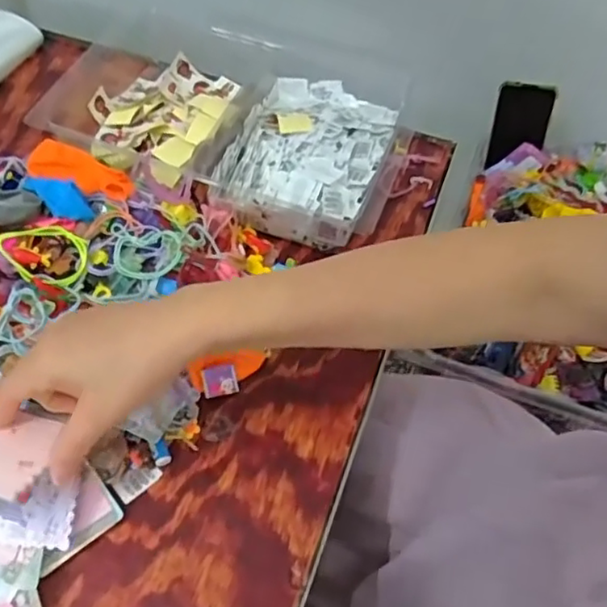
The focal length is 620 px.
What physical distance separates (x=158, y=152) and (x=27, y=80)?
0.196 meters

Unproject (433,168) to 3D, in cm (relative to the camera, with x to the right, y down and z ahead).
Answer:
(12.6, -13.4, 63.3)

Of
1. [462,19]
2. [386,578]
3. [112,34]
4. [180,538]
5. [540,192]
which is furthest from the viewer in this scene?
[112,34]

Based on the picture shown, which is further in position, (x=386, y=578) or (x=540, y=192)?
(x=540, y=192)

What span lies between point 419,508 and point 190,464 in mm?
193

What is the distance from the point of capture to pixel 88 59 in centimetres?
65.6

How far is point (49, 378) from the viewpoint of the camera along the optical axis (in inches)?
13.70

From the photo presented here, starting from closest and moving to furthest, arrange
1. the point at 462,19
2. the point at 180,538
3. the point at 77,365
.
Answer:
1. the point at 77,365
2. the point at 180,538
3. the point at 462,19

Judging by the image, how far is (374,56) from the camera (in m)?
1.165

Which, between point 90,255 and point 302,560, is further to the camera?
point 90,255

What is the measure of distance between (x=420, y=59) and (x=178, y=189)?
2.563 feet

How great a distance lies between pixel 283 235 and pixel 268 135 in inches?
4.23

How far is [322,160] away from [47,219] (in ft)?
0.801

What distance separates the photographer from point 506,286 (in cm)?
37.3

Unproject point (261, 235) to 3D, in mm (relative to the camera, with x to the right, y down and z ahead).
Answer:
(-38, -60, 552)

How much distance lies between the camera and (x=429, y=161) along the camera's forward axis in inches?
24.94

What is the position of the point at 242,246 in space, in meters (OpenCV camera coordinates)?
(-0.054, -0.049, 0.533)

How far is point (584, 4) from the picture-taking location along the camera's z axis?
1.034 meters

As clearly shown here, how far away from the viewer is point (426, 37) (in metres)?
1.106

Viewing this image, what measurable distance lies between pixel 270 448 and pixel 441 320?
15.5 centimetres

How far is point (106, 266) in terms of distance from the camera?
0.466m

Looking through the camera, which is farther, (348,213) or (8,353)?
(348,213)

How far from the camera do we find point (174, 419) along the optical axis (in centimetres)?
45.4
